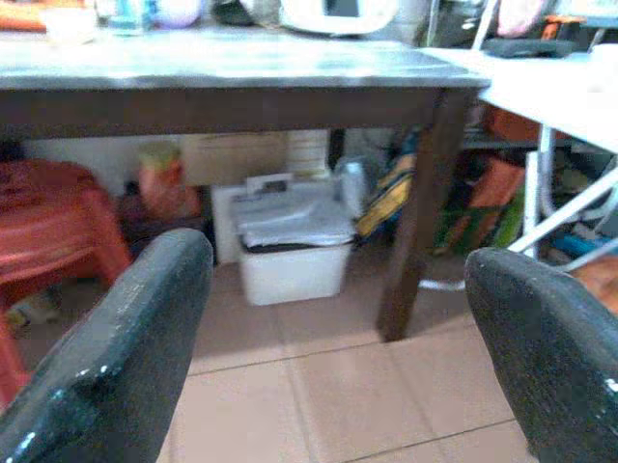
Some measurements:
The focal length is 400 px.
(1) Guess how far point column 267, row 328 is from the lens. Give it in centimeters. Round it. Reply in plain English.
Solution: The camera is 106 cm from point column 267, row 328.
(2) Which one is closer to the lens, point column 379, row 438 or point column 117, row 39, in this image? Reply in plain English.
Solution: Point column 117, row 39 is closest.
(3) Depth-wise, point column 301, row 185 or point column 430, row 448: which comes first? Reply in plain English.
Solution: Point column 430, row 448, I think.
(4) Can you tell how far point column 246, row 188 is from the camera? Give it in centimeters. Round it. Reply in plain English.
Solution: Around 110 cm.
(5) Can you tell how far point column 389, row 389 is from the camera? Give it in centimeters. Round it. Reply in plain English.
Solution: Maybe 93 cm.
